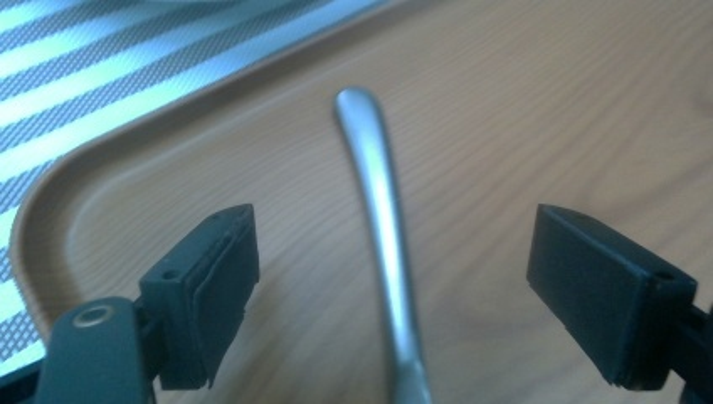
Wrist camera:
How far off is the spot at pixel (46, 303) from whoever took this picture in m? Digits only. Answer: 0.10
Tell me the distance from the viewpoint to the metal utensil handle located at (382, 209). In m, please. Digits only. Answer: 0.14
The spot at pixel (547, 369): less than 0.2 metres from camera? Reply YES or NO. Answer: YES.
